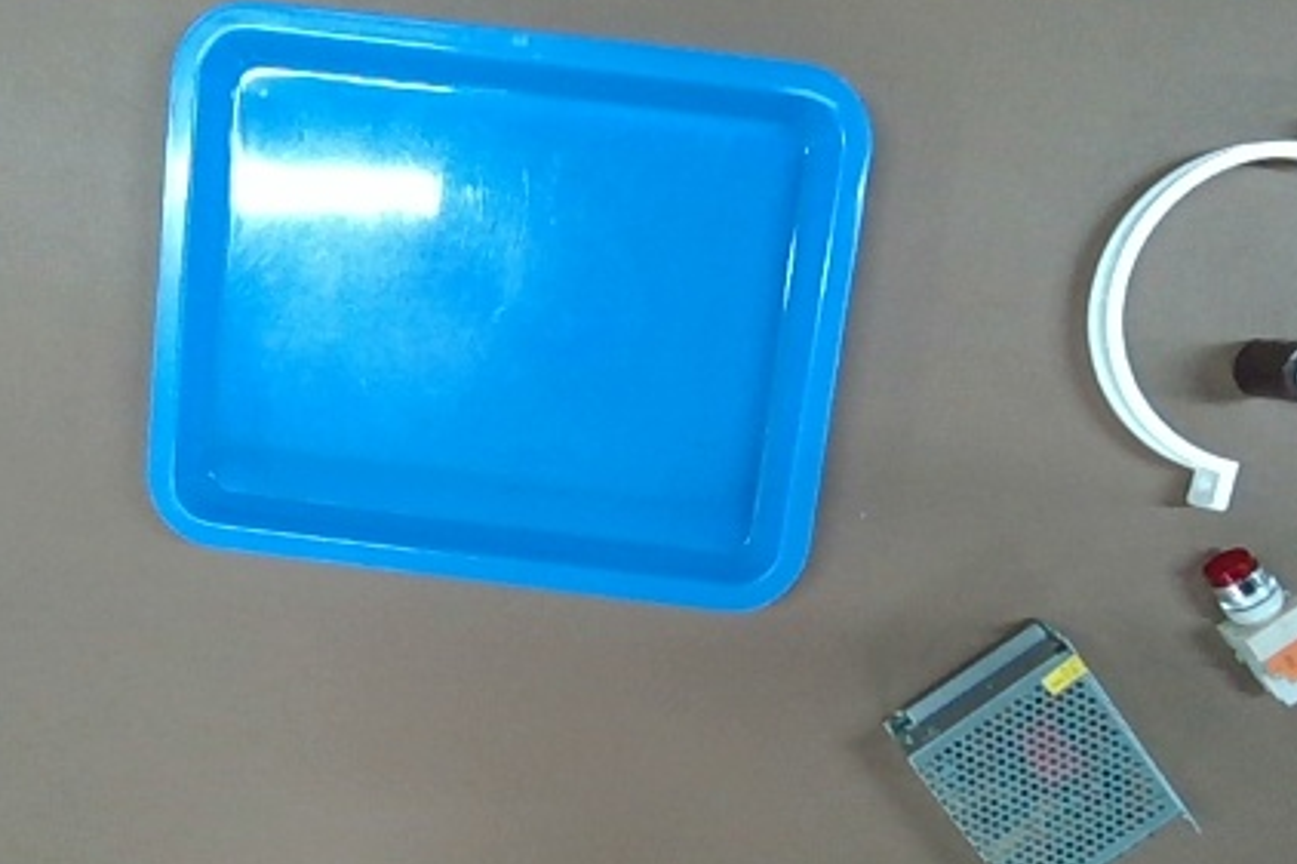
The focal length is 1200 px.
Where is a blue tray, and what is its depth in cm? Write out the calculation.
Pixel: (502, 296)
Endpoints: (159, 264), (840, 346)
Span in the image = √((840 − 159)² + (346 − 264)²) = 686 px
True span ≈ 33.3 cm
Distance from the camera = focal length × true span ÷ span in the image = 1200 × 33.3 ÷ 686 = 58.3 cm
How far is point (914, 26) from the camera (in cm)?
57.5
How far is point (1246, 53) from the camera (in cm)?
57.1
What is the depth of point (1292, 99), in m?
0.574
